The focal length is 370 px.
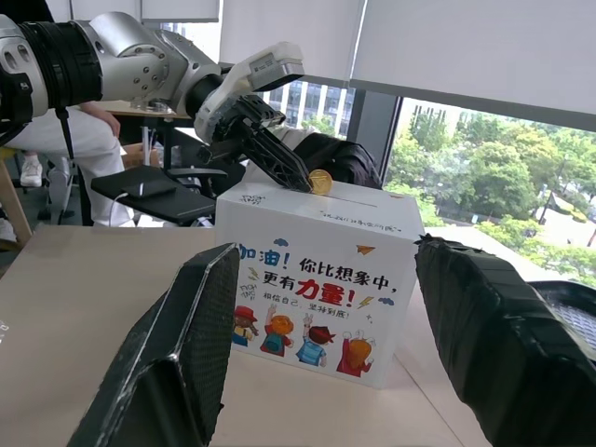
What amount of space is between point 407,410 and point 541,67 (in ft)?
1.67

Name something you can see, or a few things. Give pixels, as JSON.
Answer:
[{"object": "seated person", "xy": [57, 140]}]

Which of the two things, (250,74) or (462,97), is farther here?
(462,97)

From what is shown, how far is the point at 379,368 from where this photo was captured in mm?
312

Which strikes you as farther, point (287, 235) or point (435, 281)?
point (287, 235)

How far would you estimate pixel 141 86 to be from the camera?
1.054ft

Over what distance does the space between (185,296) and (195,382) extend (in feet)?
0.05

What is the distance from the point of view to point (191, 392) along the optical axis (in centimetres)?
6.5

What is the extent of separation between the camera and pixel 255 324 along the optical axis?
33.3cm

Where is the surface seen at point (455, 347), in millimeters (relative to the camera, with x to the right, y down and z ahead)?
(35, 27, 78)

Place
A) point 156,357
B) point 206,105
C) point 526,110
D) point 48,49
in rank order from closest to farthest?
point 156,357 → point 48,49 → point 206,105 → point 526,110

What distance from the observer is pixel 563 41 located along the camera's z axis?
501mm

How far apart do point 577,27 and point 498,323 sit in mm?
615

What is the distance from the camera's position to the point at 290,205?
311 mm

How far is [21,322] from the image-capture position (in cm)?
34.9

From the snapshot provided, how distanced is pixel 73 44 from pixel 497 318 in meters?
0.33

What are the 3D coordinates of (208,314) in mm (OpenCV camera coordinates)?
(-17, 18, 75)

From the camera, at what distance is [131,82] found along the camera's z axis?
311 mm
